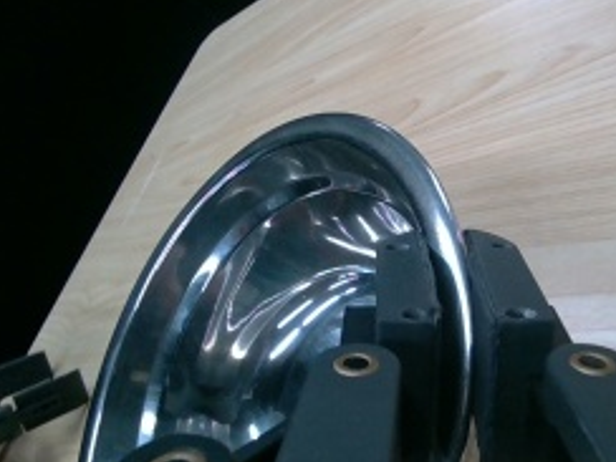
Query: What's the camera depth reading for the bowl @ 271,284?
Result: 18.9 centimeters
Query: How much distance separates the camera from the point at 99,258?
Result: 53.8 centimeters
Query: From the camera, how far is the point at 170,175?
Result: 51.3 centimeters
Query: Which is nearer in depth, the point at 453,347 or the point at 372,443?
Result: the point at 372,443
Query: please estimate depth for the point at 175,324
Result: 19.5 centimeters
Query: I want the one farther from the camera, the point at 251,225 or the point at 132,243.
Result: the point at 132,243
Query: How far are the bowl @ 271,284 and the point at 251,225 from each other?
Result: 2.1 centimeters
